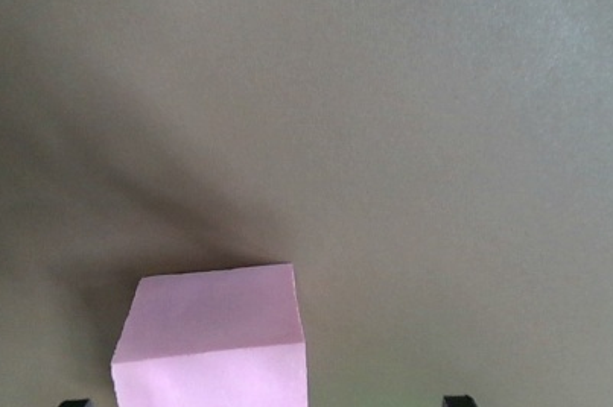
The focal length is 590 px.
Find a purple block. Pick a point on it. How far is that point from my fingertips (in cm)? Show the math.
Where the fingertips would meet: pixel (270, 404), depth ≈ 16.4 cm
Purple block: pixel (209, 359), depth ≈ 18.8 cm
Ahead = object depth - fingertip depth = 18.8 - 16.4 = 2.4 cm
Right of the fingertips ≈ -2.1 cm
Down from the fingertips ≈ -0.6 cm
Distance = √(ahead² + right² + down²) = √(2.4² + (-2.1)² + (-0.6)²) = 3.2 cm
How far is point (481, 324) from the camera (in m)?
0.263
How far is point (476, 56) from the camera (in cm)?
21.8
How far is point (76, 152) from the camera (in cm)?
21.8
